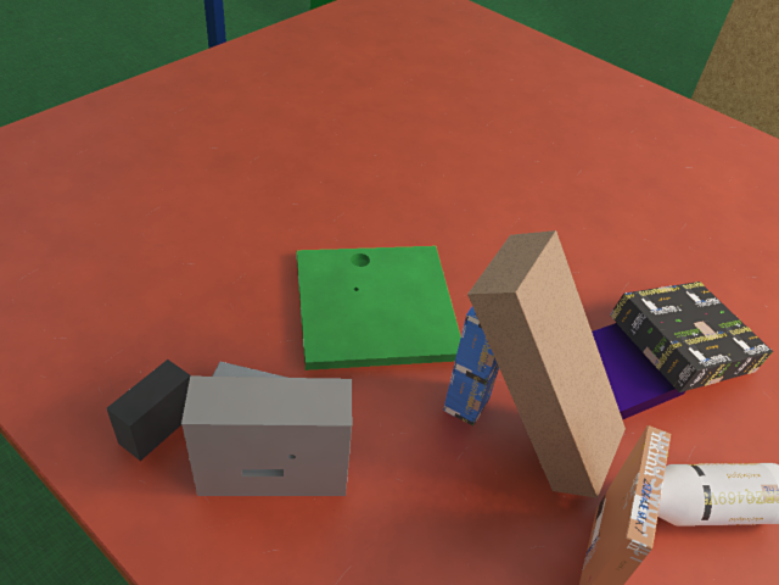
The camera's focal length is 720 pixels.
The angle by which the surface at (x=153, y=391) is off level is 0 deg.
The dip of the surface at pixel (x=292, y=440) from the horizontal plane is 90 deg.
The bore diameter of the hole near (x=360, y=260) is 2.4 centimeters.
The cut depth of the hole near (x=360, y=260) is 0.9 centimeters.
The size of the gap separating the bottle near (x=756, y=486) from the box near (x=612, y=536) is 0.4 centimeters.
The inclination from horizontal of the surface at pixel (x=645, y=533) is 0 deg.
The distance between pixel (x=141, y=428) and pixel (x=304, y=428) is 17.4 centimeters.
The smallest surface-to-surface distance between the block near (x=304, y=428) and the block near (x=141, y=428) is 3.9 centimeters.
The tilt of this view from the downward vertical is 44 deg.
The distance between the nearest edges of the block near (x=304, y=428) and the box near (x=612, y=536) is 22.6 centimeters.
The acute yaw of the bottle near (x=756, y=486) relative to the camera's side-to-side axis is 4 deg.
